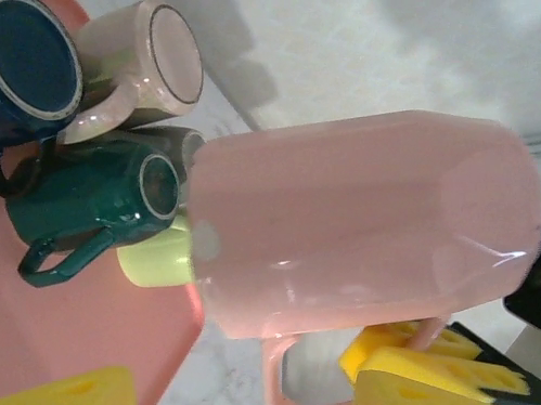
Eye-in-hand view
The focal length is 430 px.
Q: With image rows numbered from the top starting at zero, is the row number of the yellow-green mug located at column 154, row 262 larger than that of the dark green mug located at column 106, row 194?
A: Yes
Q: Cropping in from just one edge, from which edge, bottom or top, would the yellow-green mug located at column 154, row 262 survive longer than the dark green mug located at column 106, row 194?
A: Top
